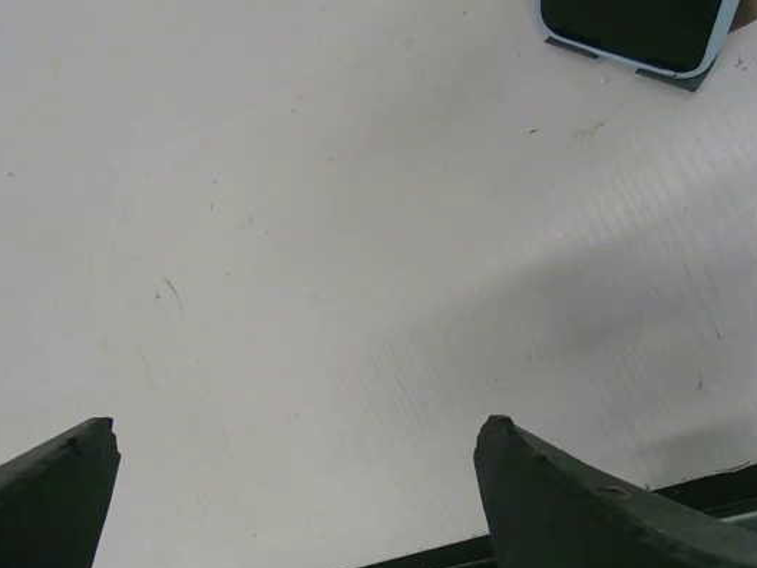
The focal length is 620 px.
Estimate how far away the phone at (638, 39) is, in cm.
24.2
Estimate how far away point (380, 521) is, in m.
0.384
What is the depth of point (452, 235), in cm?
32.8
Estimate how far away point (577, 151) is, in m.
0.287
